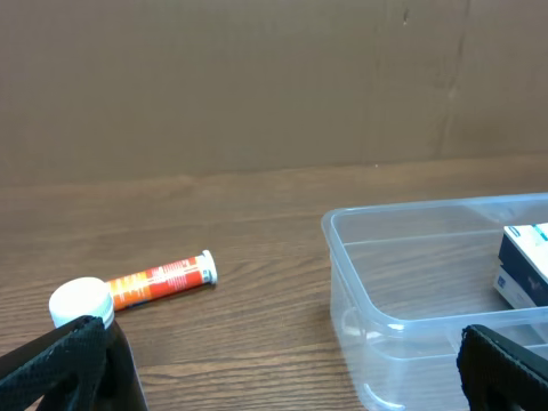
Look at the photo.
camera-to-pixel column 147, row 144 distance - 0.581 m
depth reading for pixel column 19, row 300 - 0.358 m
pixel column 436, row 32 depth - 0.555 m
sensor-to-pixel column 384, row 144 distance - 0.631 m
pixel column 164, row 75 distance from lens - 0.537 m
